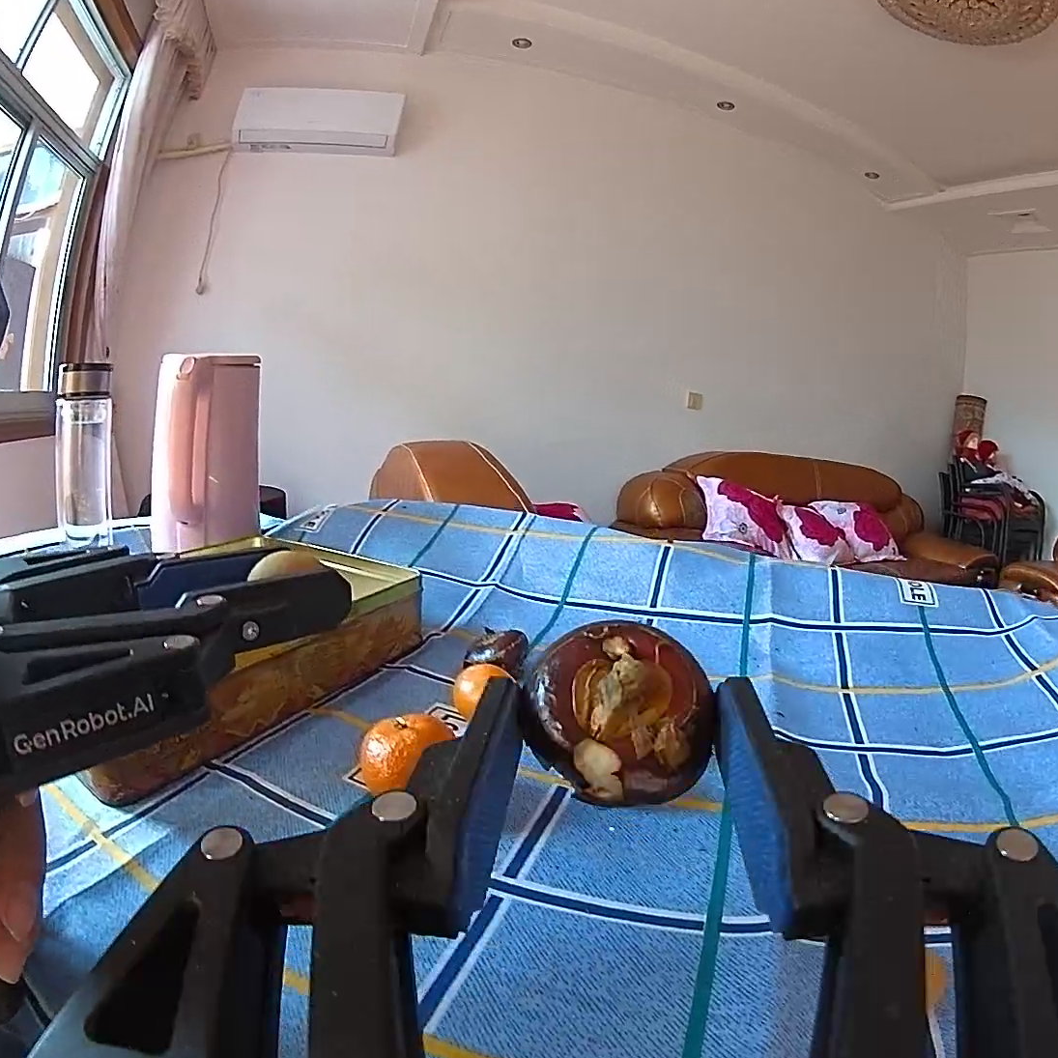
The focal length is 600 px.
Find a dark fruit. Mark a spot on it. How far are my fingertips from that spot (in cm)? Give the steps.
Where the fingertips would meet: at (618, 703), depth ≈ 12.9 cm
Dark fruit: at (619, 700), depth ≈ 10.7 cm
Forward = object depth - fingertip depth = 10.7 - 12.9 = -2.2 cm
Right of the fingertips ≈ 0.0 cm
Down from the fingertips ≈ -0.7 cm
Straight-line distance = √(forward² + right² + down²) = √((-2.2)² + 0.0² + (-0.7)²) = 2.3 cm
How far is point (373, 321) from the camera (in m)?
2.37
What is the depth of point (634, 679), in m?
0.11
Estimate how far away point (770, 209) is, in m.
3.05
